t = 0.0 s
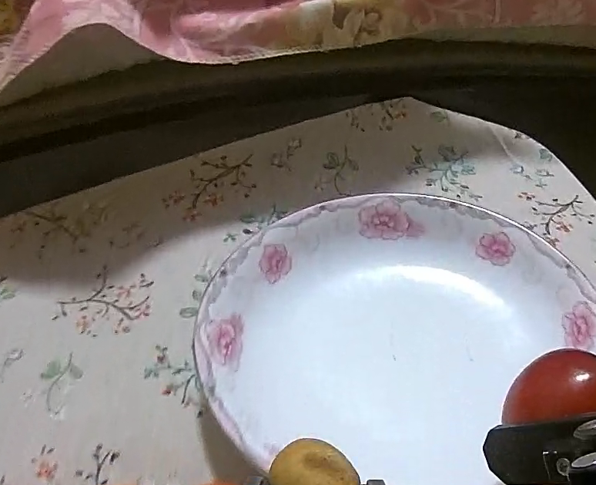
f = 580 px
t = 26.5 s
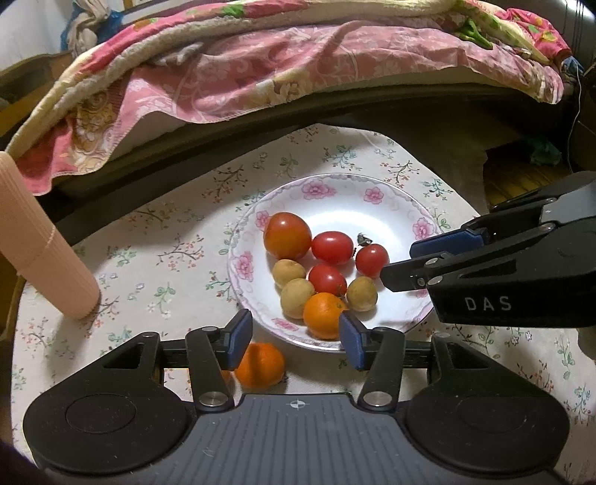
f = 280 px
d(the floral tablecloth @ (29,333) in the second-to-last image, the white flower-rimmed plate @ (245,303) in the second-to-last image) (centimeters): 12
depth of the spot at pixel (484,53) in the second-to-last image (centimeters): 39
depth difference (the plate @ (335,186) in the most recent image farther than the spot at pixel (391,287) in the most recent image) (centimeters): 11
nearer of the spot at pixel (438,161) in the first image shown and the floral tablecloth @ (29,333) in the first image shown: floral tablecloth @ (29,333) in the first image shown
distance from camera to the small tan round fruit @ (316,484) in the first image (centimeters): 14
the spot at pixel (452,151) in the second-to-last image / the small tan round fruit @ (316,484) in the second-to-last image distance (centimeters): 29
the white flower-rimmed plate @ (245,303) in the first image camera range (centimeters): 26
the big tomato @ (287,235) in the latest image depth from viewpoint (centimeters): 22
